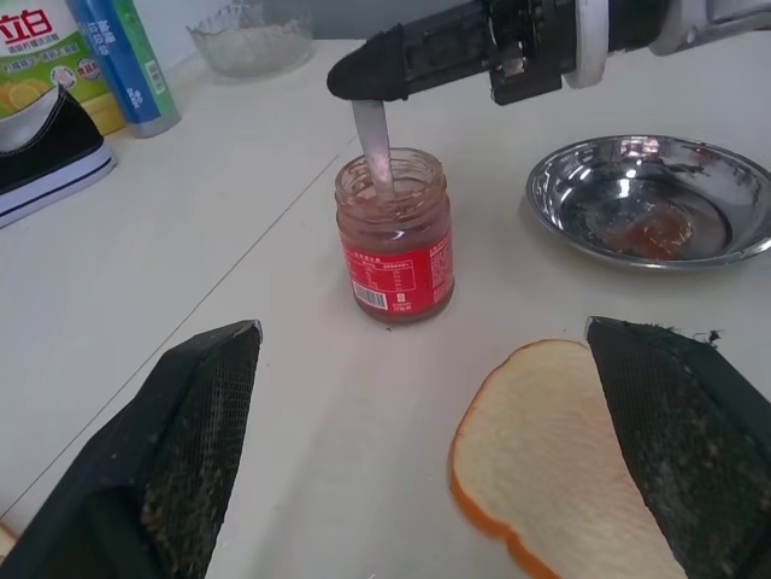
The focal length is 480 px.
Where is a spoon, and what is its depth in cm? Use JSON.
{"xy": [375, 141], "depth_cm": 22.0}
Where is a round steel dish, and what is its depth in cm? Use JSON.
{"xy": [724, 199], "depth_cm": 28.1}
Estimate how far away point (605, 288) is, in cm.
25.7
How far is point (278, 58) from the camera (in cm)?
58.8
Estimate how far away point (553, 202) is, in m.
0.303
